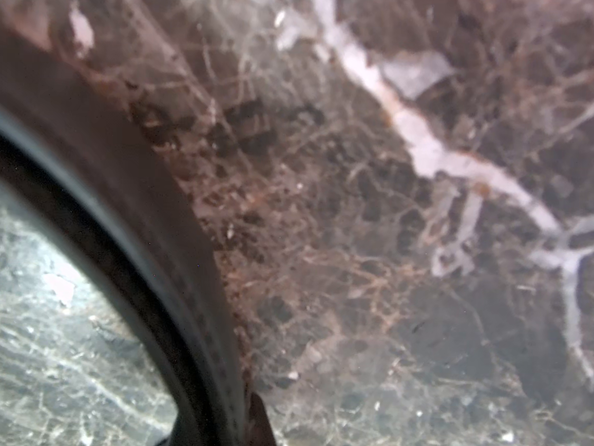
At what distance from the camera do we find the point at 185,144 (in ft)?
0.221

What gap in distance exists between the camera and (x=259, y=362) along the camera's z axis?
3.69 inches

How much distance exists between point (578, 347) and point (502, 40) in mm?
83

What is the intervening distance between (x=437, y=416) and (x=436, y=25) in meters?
0.099

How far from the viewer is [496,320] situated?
10.5 cm

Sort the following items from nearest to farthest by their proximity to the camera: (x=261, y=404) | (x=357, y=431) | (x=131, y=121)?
(x=131, y=121) < (x=261, y=404) < (x=357, y=431)

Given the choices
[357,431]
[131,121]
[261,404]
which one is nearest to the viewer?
[131,121]

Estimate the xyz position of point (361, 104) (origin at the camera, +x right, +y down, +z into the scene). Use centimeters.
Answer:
(1.2, -2.2, 7.3)

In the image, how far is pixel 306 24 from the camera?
0.065 metres

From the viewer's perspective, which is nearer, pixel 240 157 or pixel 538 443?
pixel 240 157

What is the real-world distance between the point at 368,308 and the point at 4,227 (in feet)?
0.290

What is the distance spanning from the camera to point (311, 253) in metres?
0.084

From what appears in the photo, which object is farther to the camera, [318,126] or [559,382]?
[559,382]

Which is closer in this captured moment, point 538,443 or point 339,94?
point 339,94

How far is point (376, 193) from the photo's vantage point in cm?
8.2

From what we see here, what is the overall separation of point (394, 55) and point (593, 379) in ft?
0.351

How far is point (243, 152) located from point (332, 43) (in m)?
0.025

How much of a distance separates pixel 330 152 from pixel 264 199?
17 mm

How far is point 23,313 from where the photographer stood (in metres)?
0.073

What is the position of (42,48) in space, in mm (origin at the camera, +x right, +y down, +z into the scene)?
(-47, -30, 54)

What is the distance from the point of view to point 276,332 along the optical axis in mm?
91

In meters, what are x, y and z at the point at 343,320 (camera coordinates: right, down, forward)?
(0.011, 0.023, 0.094)

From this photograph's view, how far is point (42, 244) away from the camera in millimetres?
68
